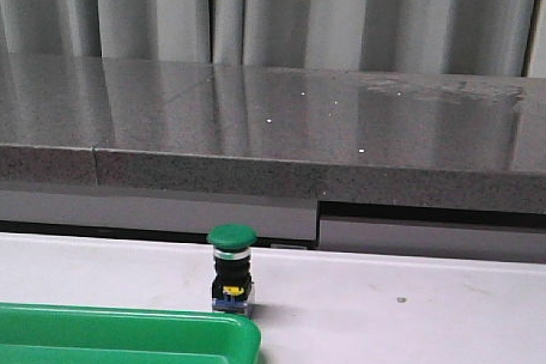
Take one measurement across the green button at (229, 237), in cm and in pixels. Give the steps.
Actual size: about 3.8 cm
Edges: (207, 237), (256, 237)
Apparent size = 256 - 207 = 49 px
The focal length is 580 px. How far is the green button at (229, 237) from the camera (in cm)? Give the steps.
Depth = focal length * actual size / apparent size = 580 * 3.8 / 49 = 45.0 cm
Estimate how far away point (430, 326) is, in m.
0.49
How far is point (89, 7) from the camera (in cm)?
108.3
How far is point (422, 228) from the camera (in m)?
0.61
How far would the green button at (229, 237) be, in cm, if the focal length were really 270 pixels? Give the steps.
Depth = focal length * actual size / apparent size = 270 * 3.8 / 49 = 20.9 cm
